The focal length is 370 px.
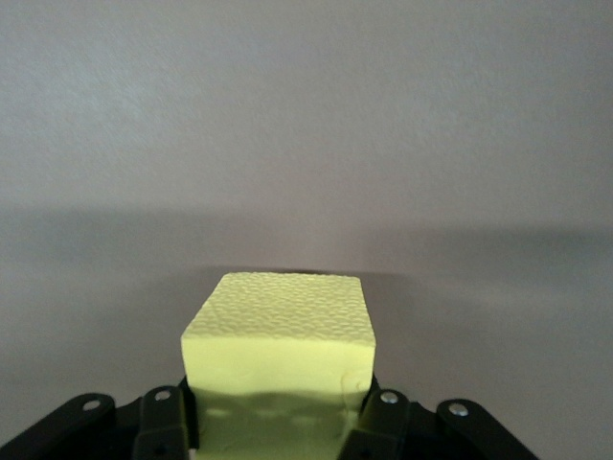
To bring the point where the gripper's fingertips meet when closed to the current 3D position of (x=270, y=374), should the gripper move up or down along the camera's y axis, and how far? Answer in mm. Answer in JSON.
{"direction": "up", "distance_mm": 19}

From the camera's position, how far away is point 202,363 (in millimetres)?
115

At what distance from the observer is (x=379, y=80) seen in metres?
0.186

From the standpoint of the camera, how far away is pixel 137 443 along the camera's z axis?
3.39 inches

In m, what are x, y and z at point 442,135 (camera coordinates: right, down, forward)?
(0.069, -0.050, 0.190)

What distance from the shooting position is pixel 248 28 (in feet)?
0.603

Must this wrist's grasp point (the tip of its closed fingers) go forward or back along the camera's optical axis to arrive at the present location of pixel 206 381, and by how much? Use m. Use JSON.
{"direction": "back", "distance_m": 0.048}

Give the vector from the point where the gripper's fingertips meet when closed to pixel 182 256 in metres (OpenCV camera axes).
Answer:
(-0.060, -0.050, 0.041)

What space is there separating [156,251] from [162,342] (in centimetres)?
5.4

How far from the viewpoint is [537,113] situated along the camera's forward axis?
7.34 inches

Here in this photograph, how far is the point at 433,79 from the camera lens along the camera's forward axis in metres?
0.185

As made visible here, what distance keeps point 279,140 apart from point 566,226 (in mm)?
159

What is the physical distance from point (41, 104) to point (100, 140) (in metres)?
0.035

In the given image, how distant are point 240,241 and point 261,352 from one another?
99 mm

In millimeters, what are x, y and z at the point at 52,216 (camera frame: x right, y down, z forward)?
(-143, -10, 204)

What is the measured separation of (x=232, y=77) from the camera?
18.8 centimetres

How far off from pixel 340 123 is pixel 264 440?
0.478 feet

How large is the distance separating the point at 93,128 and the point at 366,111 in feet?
0.471

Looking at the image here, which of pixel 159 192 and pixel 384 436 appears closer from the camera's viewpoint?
pixel 384 436

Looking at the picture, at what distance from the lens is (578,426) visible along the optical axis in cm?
21.6

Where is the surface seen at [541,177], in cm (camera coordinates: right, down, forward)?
(12.1, -2.9, 19.2)

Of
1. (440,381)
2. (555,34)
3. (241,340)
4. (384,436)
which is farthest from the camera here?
(440,381)

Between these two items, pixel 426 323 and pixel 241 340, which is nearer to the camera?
pixel 241 340

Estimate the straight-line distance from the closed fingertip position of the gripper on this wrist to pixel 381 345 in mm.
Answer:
69

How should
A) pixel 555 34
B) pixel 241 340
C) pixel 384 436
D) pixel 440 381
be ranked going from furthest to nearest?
pixel 440 381
pixel 555 34
pixel 241 340
pixel 384 436

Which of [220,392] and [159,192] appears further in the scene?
[159,192]

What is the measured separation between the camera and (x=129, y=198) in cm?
20.1
